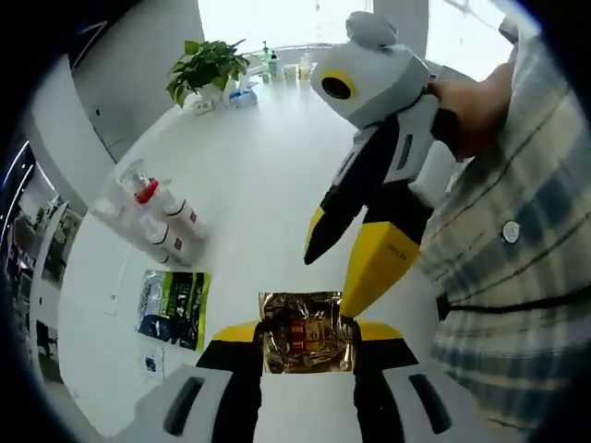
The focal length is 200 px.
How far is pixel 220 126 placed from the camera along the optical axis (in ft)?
1.720

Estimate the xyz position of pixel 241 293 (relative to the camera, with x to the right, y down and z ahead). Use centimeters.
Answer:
(-8.5, 7.9, 24.5)

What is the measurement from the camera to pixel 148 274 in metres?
0.266

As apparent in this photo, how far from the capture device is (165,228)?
208 millimetres

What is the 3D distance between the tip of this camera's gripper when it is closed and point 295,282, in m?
0.124

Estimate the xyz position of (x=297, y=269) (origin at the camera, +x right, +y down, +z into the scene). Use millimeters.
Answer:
(-9, 47, 256)

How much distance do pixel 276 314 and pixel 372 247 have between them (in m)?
0.075

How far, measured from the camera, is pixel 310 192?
0.325 m

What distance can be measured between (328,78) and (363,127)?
0.171 feet

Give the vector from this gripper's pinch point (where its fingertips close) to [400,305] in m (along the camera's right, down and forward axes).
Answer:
(0.125, 0.040, 0.092)

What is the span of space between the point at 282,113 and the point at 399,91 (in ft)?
1.791

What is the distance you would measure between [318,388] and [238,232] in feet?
0.818

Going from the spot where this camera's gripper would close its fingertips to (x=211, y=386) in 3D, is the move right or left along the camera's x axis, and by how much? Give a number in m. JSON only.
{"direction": "left", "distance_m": 0.028}

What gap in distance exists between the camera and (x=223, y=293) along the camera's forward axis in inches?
9.71

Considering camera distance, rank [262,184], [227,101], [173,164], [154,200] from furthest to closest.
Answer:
[227,101]
[173,164]
[262,184]
[154,200]

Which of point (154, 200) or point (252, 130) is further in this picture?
point (252, 130)

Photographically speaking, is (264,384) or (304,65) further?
(304,65)

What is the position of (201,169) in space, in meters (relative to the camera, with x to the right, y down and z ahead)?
(-0.246, -0.155, 0.403)

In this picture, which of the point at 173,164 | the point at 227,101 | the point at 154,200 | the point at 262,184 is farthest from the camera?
the point at 227,101

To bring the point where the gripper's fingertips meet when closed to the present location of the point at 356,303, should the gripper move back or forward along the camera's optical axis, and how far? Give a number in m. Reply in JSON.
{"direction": "back", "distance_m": 0.037}

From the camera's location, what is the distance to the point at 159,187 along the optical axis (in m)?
0.207

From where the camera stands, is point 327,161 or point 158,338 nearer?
point 158,338

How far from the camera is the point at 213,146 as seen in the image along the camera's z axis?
1.498 feet

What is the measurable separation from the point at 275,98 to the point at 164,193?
625 mm

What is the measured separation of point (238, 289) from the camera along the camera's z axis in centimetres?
24.8

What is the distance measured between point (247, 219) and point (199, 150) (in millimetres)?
328

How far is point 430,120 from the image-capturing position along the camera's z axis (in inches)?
2.73
